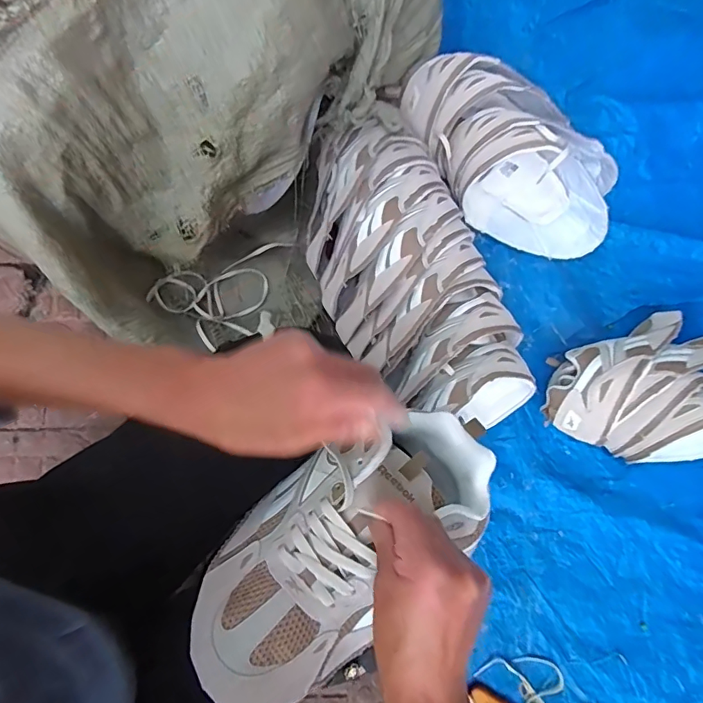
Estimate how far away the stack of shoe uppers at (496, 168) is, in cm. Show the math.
Edge pixels: (413, 72), (599, 245)
True size ≈ 37.5 cm
Apparent size = √((599 − 413)² + (245 − 72)²) = 254 px
Focal length ≈ 480 px
Distance = focal length × true size / apparent size = 480 × 37.5 / 254 = 70.9 cm
